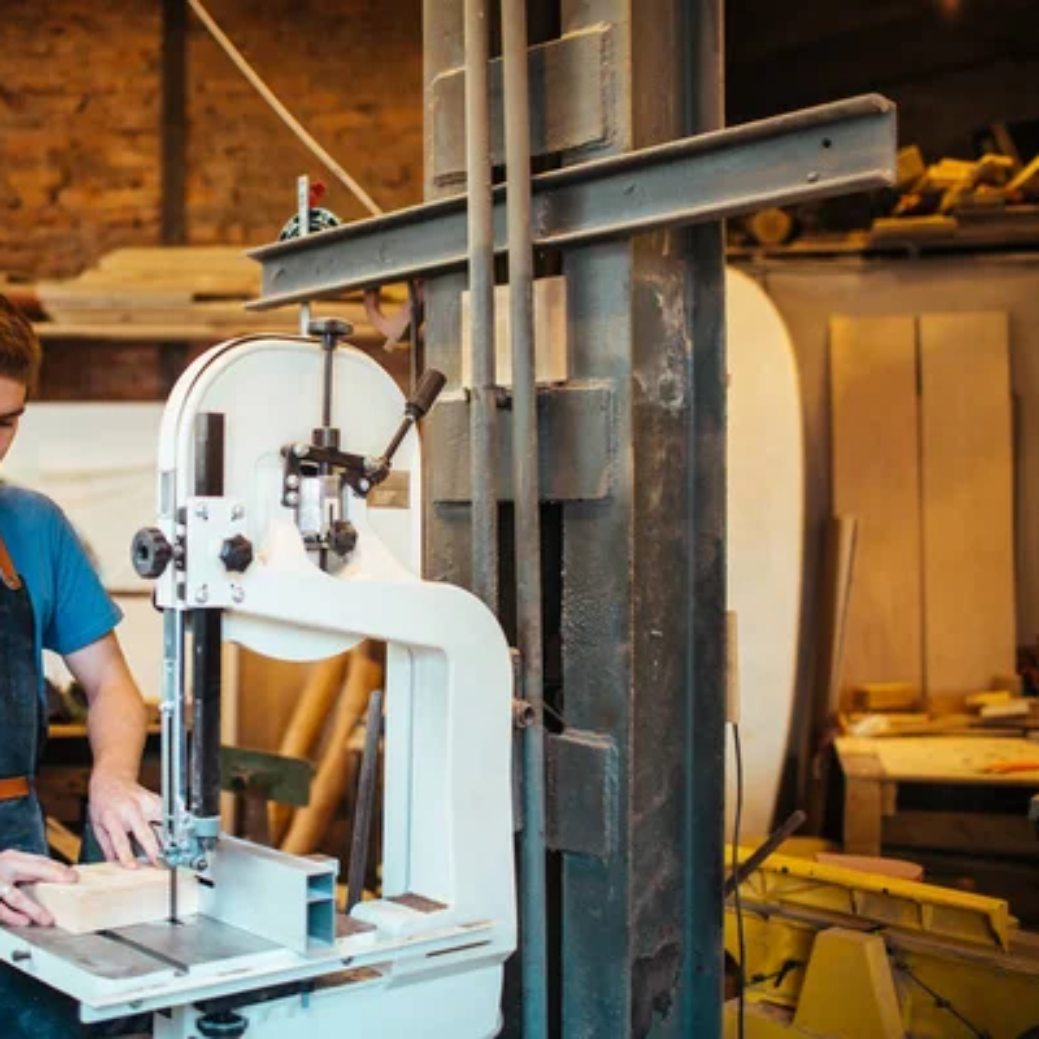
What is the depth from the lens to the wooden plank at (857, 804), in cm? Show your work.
Edges: (860, 748), (866, 855)
Real size across the view ≈ 29.3 cm
Apparent size = √((866 − 860)² + (855 − 748)²) = 107 px
Focal length ≈ 1430 px
Depth = focal length × real size ÷ apparent size = 1430 × 29.3 ÷ 107 = 391.6 cm
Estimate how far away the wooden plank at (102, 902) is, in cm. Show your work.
Edges: (40, 905), (197, 880)
Real size across the view ≈ 17.7 cm
Apparent size = √((197 − 40)² + (905 − 880)²) = 159 px
Depth = focal length × real size ÷ apparent size = 1430 × 17.7 ÷ 159 = 159.2 cm
